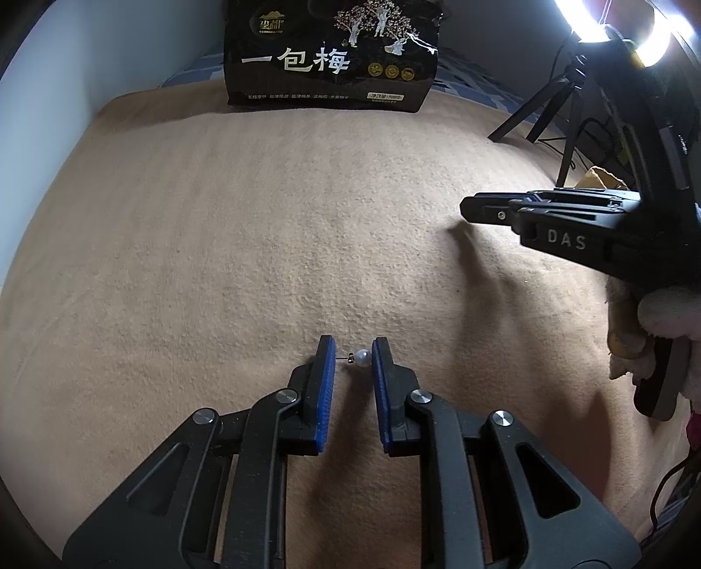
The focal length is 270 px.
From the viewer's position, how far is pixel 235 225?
0.510ft

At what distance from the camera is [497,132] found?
0.971 feet

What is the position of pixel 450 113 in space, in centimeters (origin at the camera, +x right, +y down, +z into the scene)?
(13.9, -22.8, 31.1)

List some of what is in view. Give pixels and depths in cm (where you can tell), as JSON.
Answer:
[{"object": "ring light", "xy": [613, 22]}, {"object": "fuzzy white sleeve", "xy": [665, 315]}, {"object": "tan blanket", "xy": [262, 219], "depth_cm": 16.1}]

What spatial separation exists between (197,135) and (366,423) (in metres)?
0.271

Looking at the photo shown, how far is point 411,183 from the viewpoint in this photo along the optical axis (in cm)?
20.3

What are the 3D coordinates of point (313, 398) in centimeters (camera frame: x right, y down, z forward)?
(-1.1, 3.7, 7.5)

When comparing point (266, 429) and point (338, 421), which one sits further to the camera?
point (338, 421)

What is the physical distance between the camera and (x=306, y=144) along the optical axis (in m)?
0.211

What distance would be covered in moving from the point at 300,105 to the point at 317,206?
6.53 inches

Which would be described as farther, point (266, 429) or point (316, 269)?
point (316, 269)

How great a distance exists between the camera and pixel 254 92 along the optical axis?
0.723 ft

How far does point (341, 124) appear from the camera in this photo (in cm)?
23.9

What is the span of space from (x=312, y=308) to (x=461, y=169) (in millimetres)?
198

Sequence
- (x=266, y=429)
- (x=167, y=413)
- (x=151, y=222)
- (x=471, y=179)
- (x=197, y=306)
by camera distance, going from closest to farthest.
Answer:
1. (x=266, y=429)
2. (x=167, y=413)
3. (x=197, y=306)
4. (x=151, y=222)
5. (x=471, y=179)

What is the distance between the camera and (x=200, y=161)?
0.602 feet

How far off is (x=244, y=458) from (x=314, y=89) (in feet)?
1.000

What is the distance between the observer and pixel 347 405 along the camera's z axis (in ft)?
0.373
